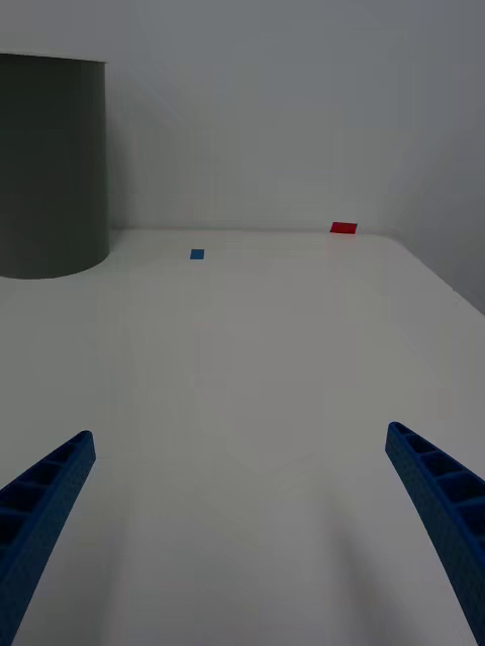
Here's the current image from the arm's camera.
Tell me which of the spot at x=215, y=623 and the spot at x=142, y=329 is more distant from the lens.
the spot at x=142, y=329
Distance of the spot at x=264, y=175 from camera < 20 inches?
no
Looking at this photo, what's the depth of the spot at x=181, y=474? No need to be exact. Spell it out.
ten inches
How distant is the spot at x=181, y=474 from the spot at x=142, y=329? No need to be exact. Spell it out.
seven inches
How far is the spot at x=143, y=521 from me, looking through this camera? No need to be exact. Spell it out.
nine inches
Quick one: depth of the spot at x=155, y=631? No need to be exact. Spell it out.
seven inches
At what distance from the camera does the spot at x=207, y=574 appear? No need to be exact. Spell it out.
eight inches
